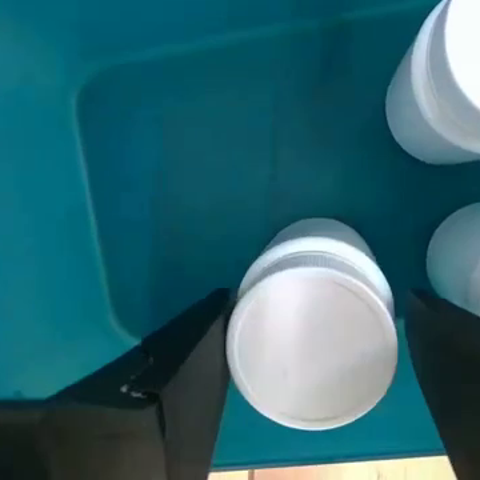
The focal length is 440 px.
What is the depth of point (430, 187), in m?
0.154
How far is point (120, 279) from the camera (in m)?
0.168
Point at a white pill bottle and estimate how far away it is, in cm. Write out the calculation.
Position in the image: (311, 339)
Endpoints: (228, 324), (395, 324)
Apparent span = 395 - 228 = 167 px
True span ≈ 3.4 cm
Depth = focal length · true span / apparent span = 440 · 3.4 / 167 = 9.0 cm
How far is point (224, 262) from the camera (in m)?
0.164
